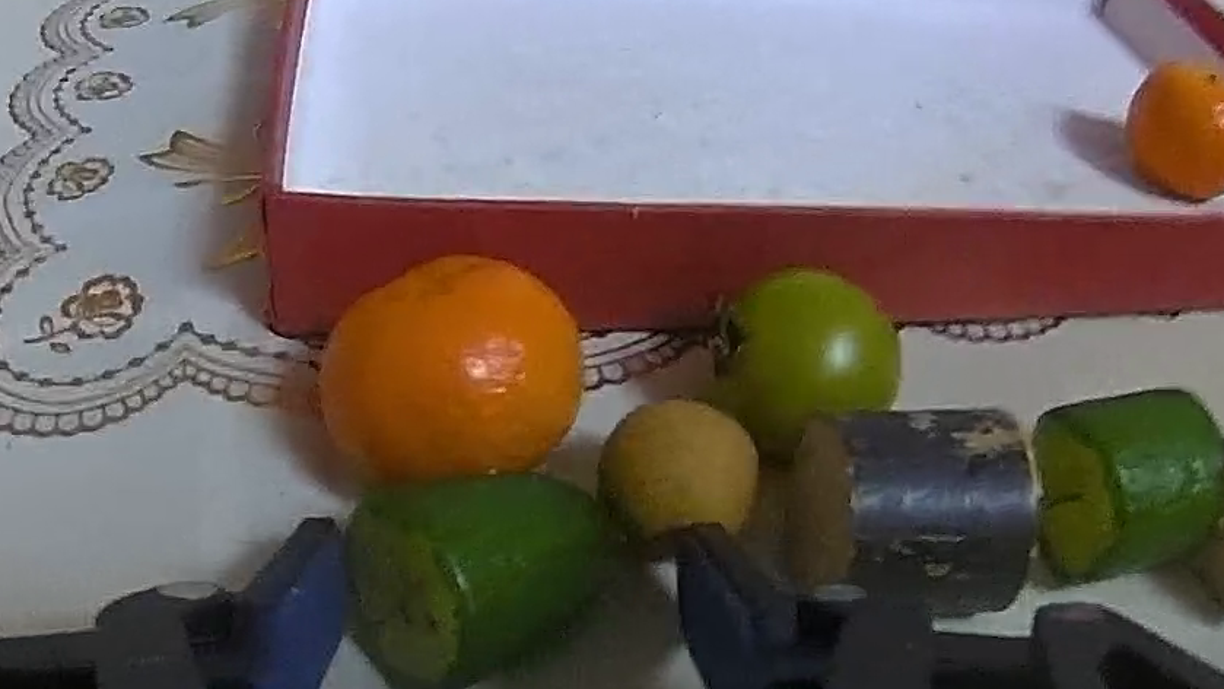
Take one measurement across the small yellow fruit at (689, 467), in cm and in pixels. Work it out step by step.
True size ~ 2.5 cm
Edge pixels: (599, 478), (757, 460)
Size in the image = sqrt((757 - 599)**2 + (478 - 460)**2) = 159 px
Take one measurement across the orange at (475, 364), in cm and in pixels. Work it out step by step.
True size ~ 4.2 cm
Edge pixels: (320, 378), (581, 356)
Size in the image = sqrt((581 - 320)**2 + (378 - 356)**2) = 262 px
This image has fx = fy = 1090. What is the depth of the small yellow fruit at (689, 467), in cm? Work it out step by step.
Distance = focal length * true size / size in the image = 1090 * 2.5 / 159 = 17.1 cm
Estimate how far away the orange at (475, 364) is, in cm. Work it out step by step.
Distance = focal length * true size / size in the image = 1090 * 4.2 / 262 = 17.5 cm
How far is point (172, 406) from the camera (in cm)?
19.8
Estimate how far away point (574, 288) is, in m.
0.210
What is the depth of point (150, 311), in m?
0.219
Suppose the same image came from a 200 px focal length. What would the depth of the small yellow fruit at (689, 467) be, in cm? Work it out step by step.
Distance = focal length * true size / size in the image = 200 * 2.5 / 159 = 3.1 cm
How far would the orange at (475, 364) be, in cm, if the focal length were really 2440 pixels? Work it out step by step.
Distance = focal length * true size / size in the image = 2440 * 4.2 / 262 = 39.1 cm
